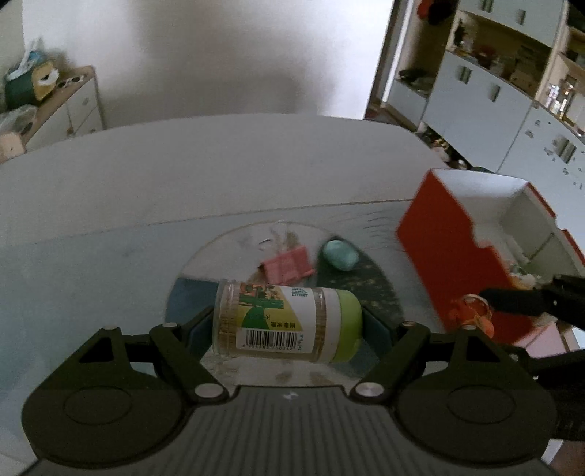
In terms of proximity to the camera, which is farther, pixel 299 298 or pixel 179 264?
pixel 179 264

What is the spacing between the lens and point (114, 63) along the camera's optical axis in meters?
0.713

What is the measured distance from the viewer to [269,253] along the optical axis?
0.296 meters

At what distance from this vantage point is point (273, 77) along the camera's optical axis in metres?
0.979

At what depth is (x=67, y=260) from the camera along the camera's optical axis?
0.806 ft

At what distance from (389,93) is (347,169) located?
2720 mm

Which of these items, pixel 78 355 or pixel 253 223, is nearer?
pixel 78 355

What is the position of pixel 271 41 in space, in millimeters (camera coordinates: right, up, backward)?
(-84, 784, -853)

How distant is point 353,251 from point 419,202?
0.099m

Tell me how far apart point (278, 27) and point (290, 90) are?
0.300 m

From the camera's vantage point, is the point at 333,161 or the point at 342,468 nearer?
the point at 342,468

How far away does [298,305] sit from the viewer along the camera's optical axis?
0.122 m

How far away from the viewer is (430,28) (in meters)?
1.795

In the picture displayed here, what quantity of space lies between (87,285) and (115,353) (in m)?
0.239

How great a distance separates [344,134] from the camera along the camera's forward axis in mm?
502

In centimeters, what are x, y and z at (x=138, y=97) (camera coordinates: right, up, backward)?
(-63.0, 58.8, -86.4)

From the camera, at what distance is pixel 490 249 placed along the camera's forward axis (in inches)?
7.87

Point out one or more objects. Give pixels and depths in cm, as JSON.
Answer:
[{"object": "green-capped jar", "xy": [285, 322], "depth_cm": 11.7}]
